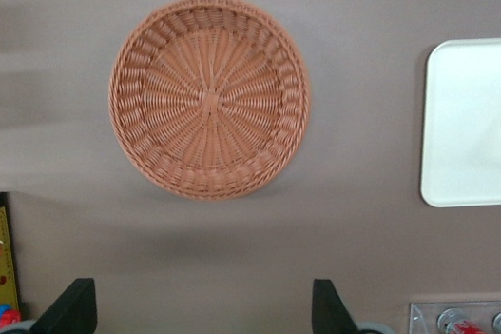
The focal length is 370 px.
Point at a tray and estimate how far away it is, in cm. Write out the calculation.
Pixel: (470, 125)
Edge pixels: (478, 40), (478, 205)
Apparent size = 205 - 40 = 165 px
True size: about 26.7 cm
Depth = focal length * true size / apparent size = 370 * 26.7 / 165 = 59.9 cm
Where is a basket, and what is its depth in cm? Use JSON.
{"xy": [210, 97], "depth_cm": 57.6}
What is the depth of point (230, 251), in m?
0.635
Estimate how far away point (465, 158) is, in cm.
60.4
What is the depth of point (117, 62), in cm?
52.4
